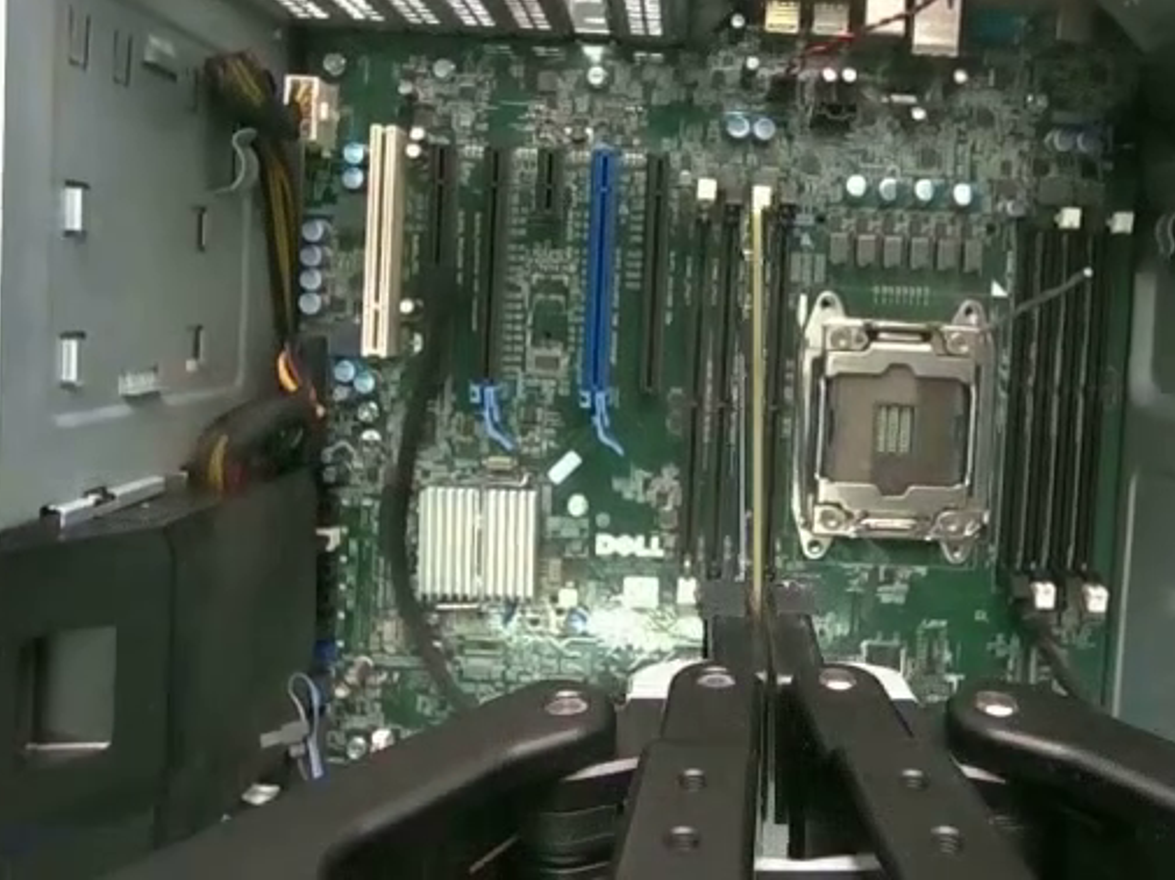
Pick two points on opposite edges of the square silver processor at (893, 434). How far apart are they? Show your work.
Actual span ≈ 8.4 cm
Endpoints: (889, 538), (899, 321)
Apparent span = √((899 - 889)² + (538 - 321)²) = 217 px
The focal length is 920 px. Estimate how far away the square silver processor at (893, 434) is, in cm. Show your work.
Depth = focal length · actual span / apparent span = 920 · 8.4 / 217 = 35.6 cm
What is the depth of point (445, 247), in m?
0.35
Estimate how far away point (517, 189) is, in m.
0.35
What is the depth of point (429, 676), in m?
0.36
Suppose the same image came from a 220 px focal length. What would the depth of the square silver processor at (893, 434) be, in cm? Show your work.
Depth = focal length · actual span / apparent span = 220 · 8.4 / 217 = 8.5 cm
